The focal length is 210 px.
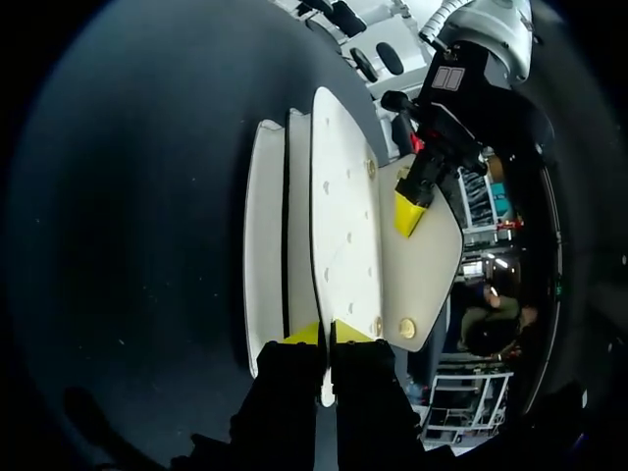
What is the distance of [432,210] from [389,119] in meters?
1.084

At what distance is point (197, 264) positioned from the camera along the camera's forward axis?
4.46 inches

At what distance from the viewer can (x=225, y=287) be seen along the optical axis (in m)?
0.127

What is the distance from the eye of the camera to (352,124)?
169mm

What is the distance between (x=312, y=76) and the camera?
0.820ft

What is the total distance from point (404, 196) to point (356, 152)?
0.056 metres

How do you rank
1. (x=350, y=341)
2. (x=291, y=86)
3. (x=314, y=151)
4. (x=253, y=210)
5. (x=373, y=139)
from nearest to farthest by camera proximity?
(x=350, y=341) < (x=314, y=151) < (x=253, y=210) < (x=291, y=86) < (x=373, y=139)

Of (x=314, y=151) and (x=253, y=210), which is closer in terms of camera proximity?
(x=314, y=151)

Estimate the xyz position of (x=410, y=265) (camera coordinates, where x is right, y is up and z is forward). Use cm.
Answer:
(7.7, -2.0, 17.5)

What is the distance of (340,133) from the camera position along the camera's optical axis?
145 mm

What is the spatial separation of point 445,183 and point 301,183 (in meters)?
0.126

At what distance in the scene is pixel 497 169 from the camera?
194.8 centimetres

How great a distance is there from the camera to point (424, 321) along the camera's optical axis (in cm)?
15.5

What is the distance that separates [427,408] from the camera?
1.090 metres

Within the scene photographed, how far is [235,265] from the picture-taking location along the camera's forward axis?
136 mm

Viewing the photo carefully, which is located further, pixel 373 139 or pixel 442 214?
pixel 373 139

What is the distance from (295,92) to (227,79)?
10.5 cm

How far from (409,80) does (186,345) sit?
3.817 m

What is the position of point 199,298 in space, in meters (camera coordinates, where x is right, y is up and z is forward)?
(-0.079, -0.035, 0.111)

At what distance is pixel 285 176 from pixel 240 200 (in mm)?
42

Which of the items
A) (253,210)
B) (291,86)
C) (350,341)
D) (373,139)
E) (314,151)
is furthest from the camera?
(373,139)

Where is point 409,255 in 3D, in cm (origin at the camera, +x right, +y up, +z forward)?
(7.6, -1.1, 17.6)

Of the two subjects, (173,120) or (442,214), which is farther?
(442,214)
